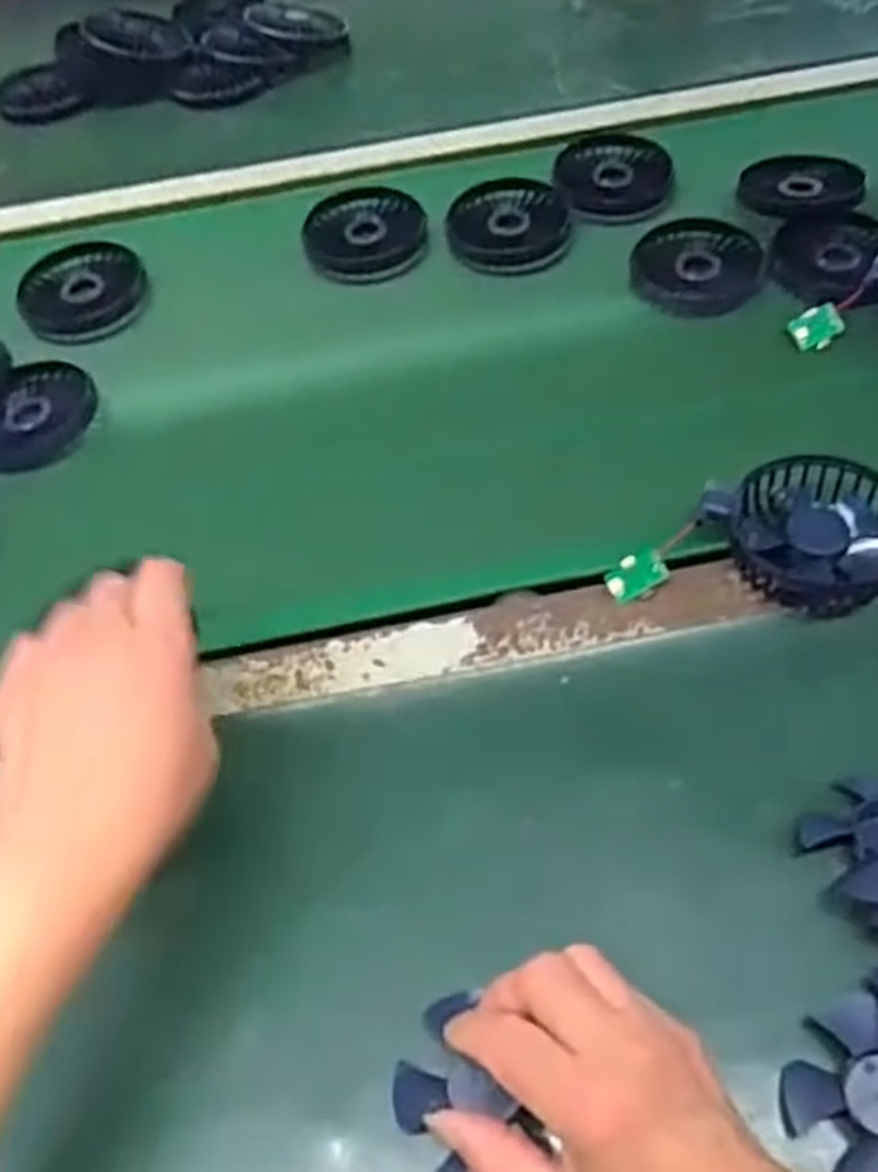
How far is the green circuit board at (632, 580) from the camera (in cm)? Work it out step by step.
Endpoints: (608, 592), (663, 559)
True size ~ 3.4 cm
Apparent size = sqrt((663 - 608)**2 + (592 - 559)**2) = 64 px
Focal length ~ 1040 px
Distance = focal length * true size / apparent size = 1040 * 3.4 / 64 = 55.2 cm
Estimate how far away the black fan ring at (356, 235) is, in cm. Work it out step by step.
Endpoints: (301, 234), (427, 234)
True size ~ 9.0 cm
Apparent size = 427 - 301 = 126 px
Distance = focal length * true size / apparent size = 1040 * 9.0 / 126 = 74.3 cm
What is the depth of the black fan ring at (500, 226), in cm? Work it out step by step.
Endpoints: (445, 224), (572, 224)
True size ~ 8.9 cm
Apparent size = 572 - 445 = 127 px
Distance = focal length * true size / apparent size = 1040 * 8.9 / 127 = 72.9 cm
